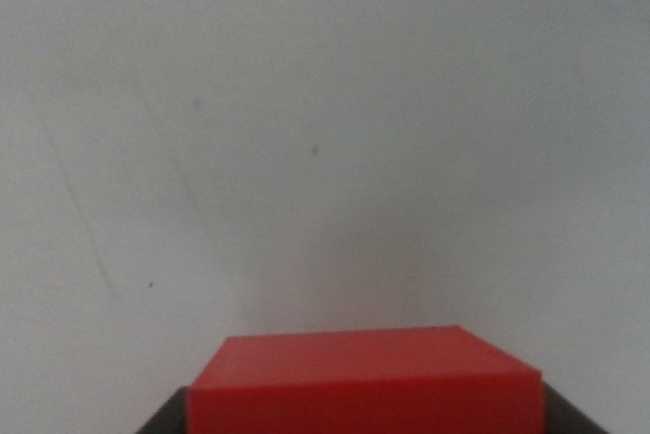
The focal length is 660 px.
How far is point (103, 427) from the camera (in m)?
0.15
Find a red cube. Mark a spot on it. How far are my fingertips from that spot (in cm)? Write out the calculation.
Where the fingertips would meet: at (366, 426), depth ≈ 11.9 cm
Red cube: at (362, 430), depth ≈ 9.8 cm
Ahead = object depth - fingertip depth = 9.8 - 11.9 = -2.1 cm
Right of the fingertips ≈ -0.1 cm
Down from the fingertips ≈ -0.5 cm
Total distance = √(ahead² + right² + down²) = √((-2.1)² + (-0.1)² + (-0.5)²) = 2.2 cm
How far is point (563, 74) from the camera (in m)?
0.17
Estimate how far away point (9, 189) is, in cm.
15.0
